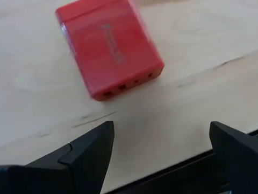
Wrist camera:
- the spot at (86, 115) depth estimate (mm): 123
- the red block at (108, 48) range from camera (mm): 99
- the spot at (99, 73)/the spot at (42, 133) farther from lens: spot at (42, 133)
